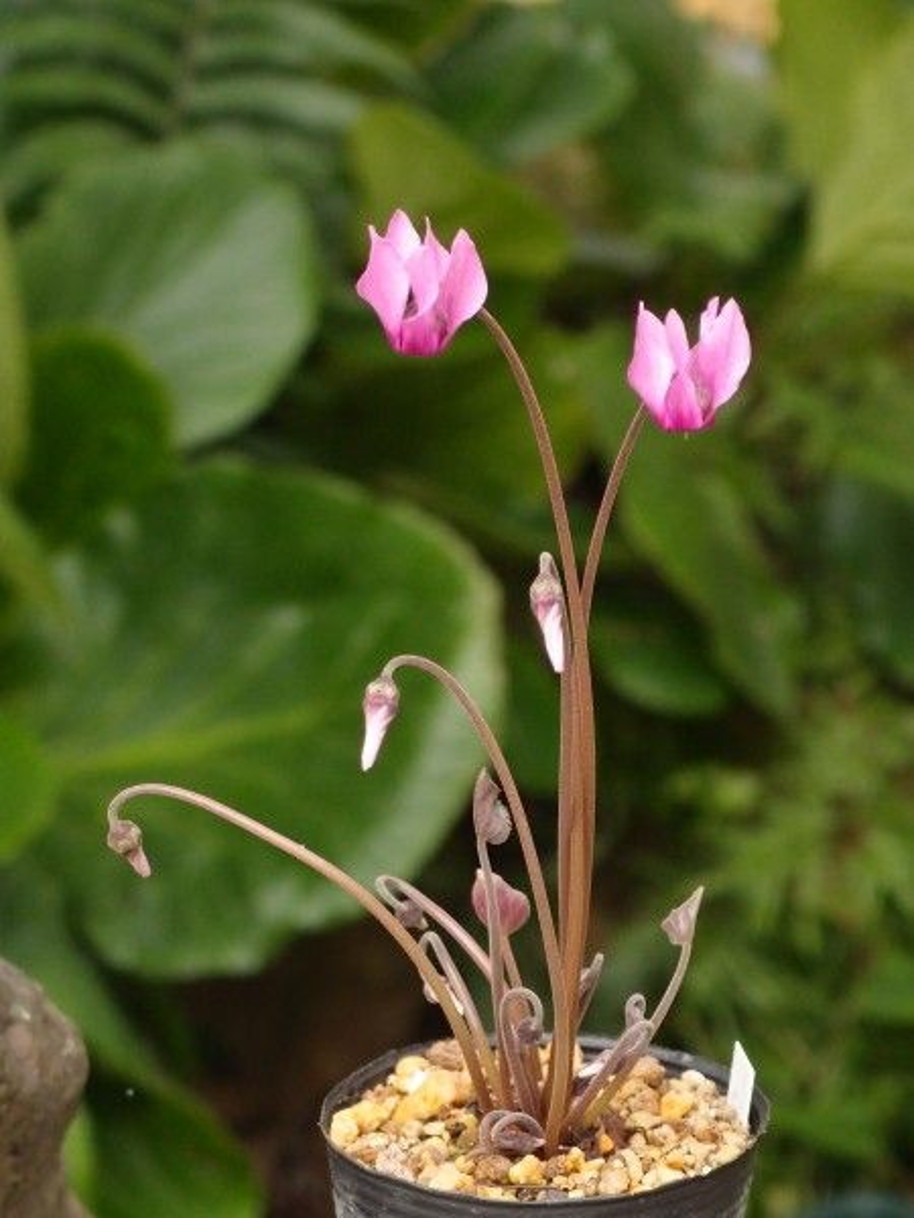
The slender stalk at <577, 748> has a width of 0.3 centimeters.
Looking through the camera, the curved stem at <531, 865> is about 54.0 centimeters away.
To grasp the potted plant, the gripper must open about 9.6 centimeters.
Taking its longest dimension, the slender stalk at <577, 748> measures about 14.3 centimeters.
